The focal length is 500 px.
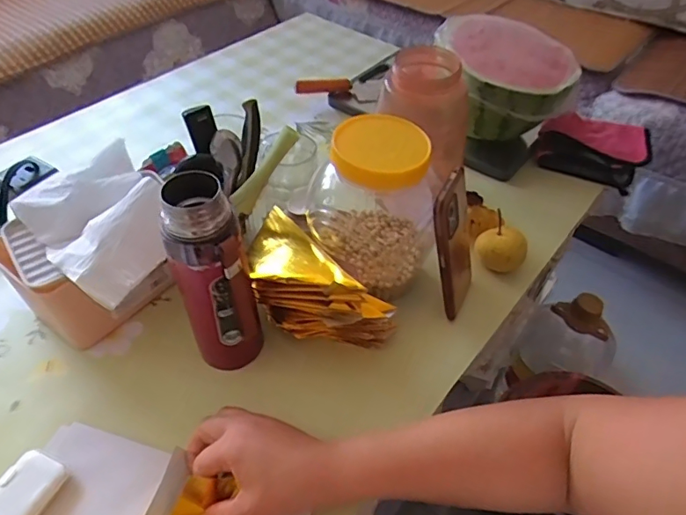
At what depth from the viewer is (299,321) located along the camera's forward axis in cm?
53.7

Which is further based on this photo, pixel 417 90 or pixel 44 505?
pixel 417 90

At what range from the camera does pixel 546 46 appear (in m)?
0.72

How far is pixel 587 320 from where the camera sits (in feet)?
2.57

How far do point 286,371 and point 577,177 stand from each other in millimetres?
534

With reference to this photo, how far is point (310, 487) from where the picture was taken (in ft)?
1.26

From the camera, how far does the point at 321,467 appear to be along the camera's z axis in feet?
1.28

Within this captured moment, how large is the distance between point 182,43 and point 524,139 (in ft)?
3.36

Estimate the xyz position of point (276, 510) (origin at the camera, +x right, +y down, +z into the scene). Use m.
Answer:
(-0.051, 0.195, 0.387)

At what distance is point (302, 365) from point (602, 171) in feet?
1.81

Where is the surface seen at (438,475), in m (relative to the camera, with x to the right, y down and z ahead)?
(0.073, 0.168, 0.384)

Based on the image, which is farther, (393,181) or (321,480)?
(393,181)

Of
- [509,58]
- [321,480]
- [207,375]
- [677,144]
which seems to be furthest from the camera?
[677,144]

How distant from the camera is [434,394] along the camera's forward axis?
20.55 inches

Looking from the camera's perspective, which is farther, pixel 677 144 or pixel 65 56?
pixel 65 56

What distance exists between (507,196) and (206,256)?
509 mm

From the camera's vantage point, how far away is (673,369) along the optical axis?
49.78 inches

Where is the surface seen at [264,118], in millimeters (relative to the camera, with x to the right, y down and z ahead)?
(-135, -238, 862)

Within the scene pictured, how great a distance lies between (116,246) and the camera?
46.6 centimetres

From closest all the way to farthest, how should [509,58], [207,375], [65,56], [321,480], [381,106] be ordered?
1. [321,480]
2. [207,375]
3. [381,106]
4. [509,58]
5. [65,56]

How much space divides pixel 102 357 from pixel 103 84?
1001 mm

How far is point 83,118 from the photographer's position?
83.1 centimetres

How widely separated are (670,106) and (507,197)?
55.1 cm
